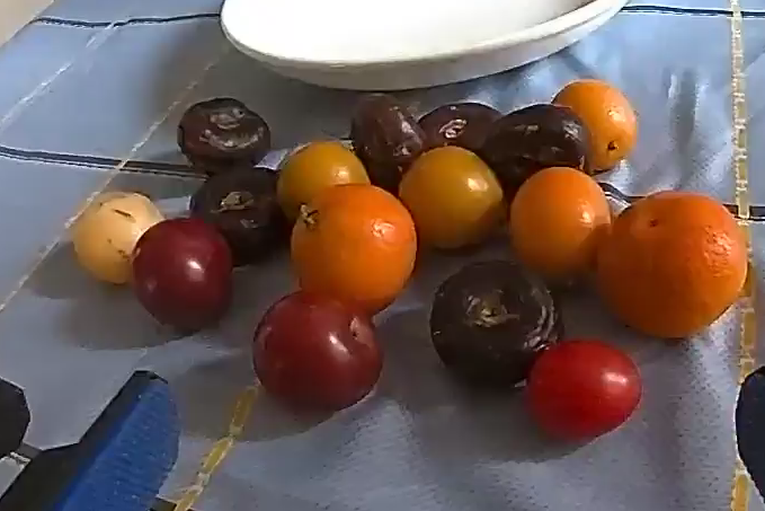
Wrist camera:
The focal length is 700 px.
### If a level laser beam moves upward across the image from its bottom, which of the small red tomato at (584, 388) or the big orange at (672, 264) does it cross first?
the small red tomato

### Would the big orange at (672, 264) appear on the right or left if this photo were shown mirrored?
left

